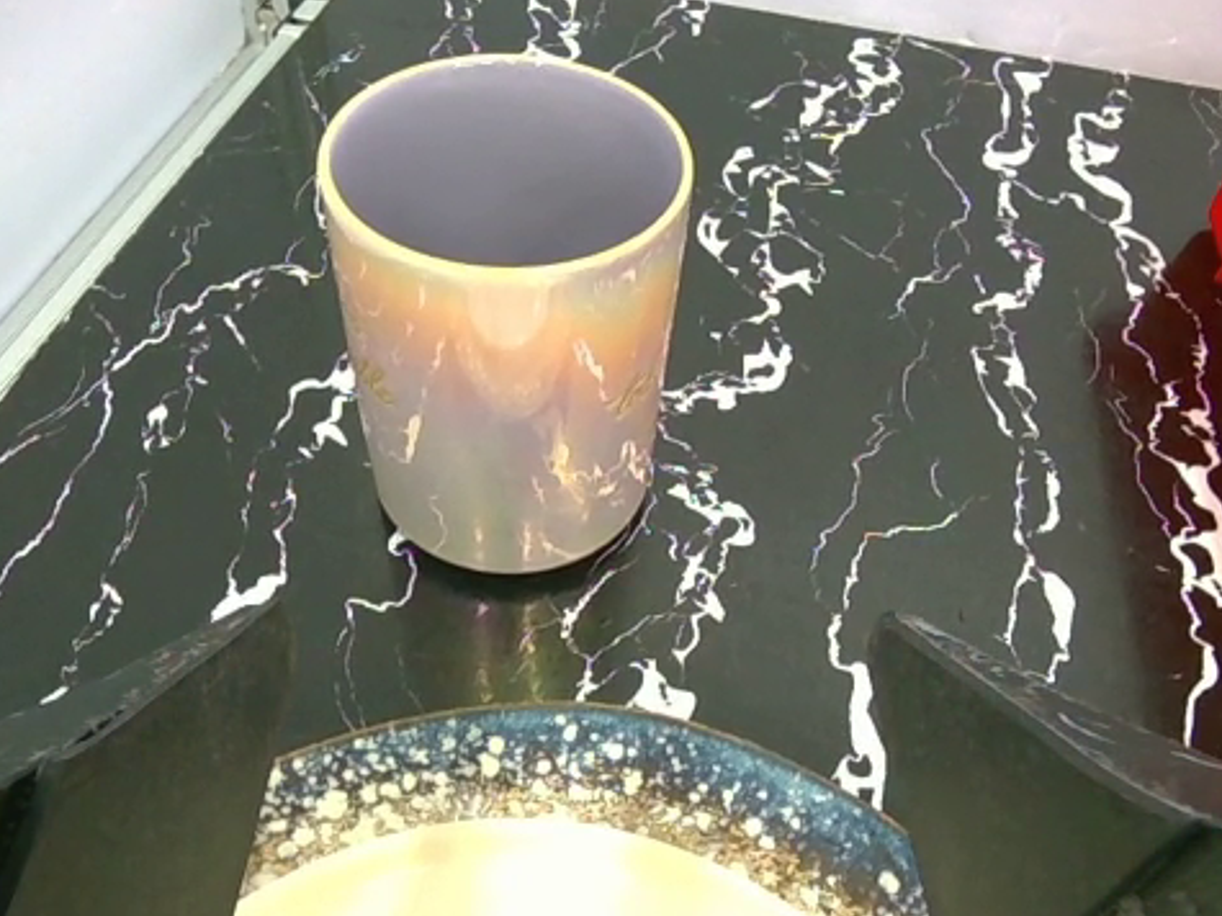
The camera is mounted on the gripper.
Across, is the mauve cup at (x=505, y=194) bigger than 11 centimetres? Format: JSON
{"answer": false}
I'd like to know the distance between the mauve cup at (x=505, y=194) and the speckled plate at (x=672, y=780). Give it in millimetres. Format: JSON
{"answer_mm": 161}
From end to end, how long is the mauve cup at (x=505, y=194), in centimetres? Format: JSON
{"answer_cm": 13.7}
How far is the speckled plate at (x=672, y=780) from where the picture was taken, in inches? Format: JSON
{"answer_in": 9.6}
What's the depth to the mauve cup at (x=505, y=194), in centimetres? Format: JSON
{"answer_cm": 27.4}
